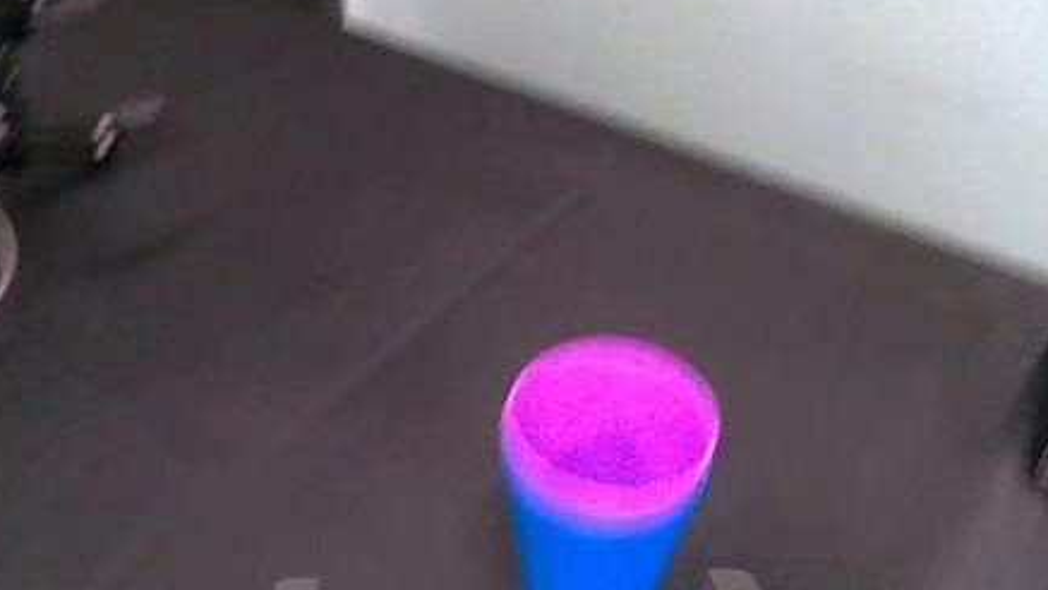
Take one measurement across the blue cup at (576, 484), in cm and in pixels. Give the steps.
Physical span ~ 5.9 cm
Edge pixels: (501, 459), (690, 522)
Span in pixels = sqrt((690 - 501)**2 + (522 - 459)**2) = 199 px
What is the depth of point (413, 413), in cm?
41.9
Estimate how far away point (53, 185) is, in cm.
56.4
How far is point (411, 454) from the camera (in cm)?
40.0
